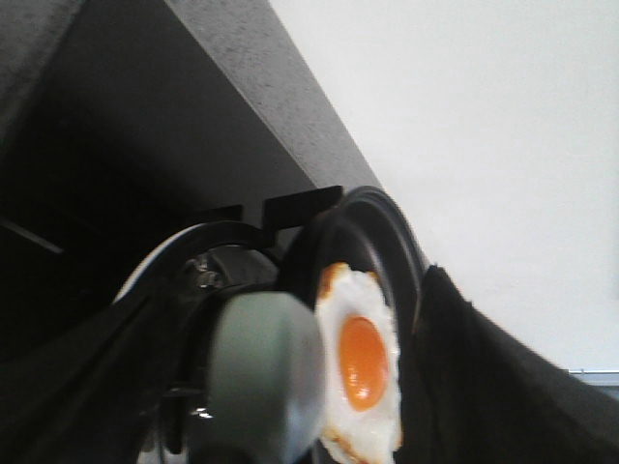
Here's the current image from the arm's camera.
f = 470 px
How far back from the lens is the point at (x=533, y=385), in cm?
7.4 cm or so.
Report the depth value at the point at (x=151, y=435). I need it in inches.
About 6.8 in from the camera.
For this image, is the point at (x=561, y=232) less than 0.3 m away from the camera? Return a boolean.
False
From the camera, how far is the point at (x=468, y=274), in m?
Somewhere near 0.711 m.
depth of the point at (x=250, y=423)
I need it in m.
It's about 0.091 m away.
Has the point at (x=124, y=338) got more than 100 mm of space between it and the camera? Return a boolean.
False
